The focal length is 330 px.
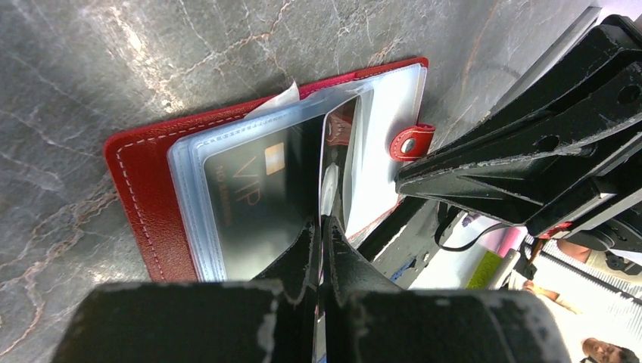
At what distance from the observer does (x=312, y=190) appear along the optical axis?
6.09 inches

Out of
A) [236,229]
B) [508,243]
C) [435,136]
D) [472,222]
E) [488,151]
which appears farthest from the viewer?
[508,243]

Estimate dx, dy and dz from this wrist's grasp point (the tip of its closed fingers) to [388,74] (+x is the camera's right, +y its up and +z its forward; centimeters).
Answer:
(3.2, 7.1, 0.9)

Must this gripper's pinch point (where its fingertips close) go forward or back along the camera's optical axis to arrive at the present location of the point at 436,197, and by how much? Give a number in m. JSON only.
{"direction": "forward", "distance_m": 0.050}

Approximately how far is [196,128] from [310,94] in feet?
0.157

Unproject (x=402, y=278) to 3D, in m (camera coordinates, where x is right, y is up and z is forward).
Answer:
(0.074, -0.093, 0.318)

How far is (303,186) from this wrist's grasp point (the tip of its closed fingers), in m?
0.019

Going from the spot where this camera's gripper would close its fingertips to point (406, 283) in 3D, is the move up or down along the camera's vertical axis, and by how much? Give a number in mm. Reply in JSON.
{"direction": "down", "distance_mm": 85}

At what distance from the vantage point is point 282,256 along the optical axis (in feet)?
0.316

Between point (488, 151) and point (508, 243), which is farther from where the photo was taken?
point (508, 243)

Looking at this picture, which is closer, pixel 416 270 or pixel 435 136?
pixel 435 136

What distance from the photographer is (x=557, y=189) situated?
0.170 m

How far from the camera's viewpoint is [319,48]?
0.417 ft

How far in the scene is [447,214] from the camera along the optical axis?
1.027 feet

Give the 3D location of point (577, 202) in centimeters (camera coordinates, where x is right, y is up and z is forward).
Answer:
(12.7, -1.0, 16.4)

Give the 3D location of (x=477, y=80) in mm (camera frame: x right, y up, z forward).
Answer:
(116, 79, 251)

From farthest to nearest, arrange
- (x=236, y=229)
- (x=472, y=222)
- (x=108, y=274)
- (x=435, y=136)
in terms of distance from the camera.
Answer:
1. (x=472, y=222)
2. (x=435, y=136)
3. (x=236, y=229)
4. (x=108, y=274)

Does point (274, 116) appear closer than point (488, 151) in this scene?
Yes

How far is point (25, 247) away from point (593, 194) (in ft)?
0.720

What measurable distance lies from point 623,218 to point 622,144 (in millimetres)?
160

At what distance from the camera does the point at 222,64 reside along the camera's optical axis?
0.102 meters

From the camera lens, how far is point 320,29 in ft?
0.403

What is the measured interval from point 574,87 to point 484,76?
11.6 centimetres

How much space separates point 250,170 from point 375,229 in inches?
6.13

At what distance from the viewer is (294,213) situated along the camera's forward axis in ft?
0.503

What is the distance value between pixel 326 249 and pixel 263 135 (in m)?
0.048

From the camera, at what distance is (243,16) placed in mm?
100
